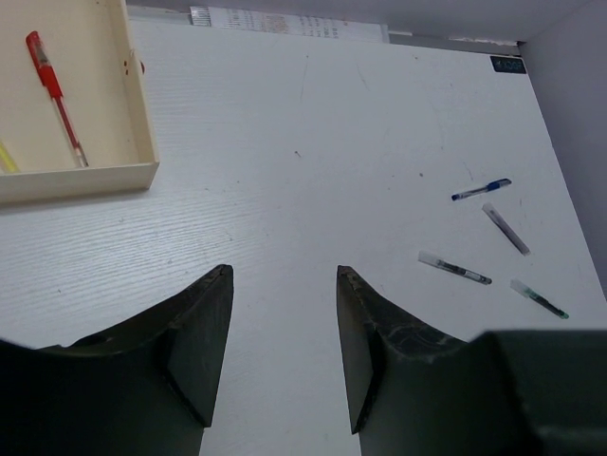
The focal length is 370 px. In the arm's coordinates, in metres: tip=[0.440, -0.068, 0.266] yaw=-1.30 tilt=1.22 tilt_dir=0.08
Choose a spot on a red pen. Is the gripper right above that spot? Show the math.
Red pen: at (43, 66)
Going straight down, the gripper lands at: (176, 313)
Gap right in the picture: about -0.146 m
Gap up in the picture: about 0.219 m
Picture right, in the arm's axes = (cos(yaw), sin(yaw)) = (cos(-1.30), sin(-1.30)) = (0.267, -0.964)
Picture up, in the arm's axes = (-sin(yaw), cos(yaw)) = (0.964, 0.267)
Move = gap right * picture right + gap up * picture up = -0.146 * (0.267, -0.964) + 0.219 * (0.964, 0.267) = (0.172, 0.199) m
Target = tip + move = (0.440, -0.068) + (0.172, 0.199) = (0.612, 0.131) m
Distance to move = sqrt(0.172^2 + 0.199^2) = 0.263 m
Lined up (within 0.02 m)? 0.263 >= 0.02, so no
